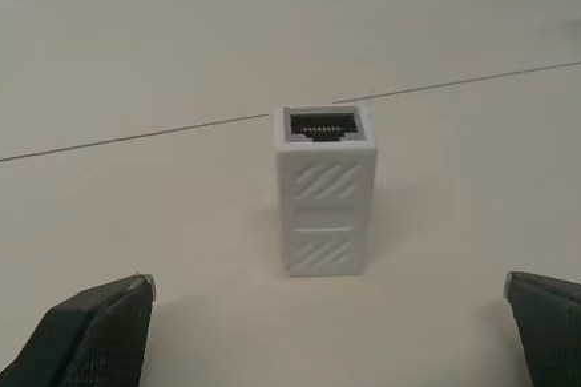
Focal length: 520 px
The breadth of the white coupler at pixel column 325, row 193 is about 19mm.
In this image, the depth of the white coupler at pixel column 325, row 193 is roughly 105mm.
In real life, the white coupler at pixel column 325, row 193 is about 38mm long.
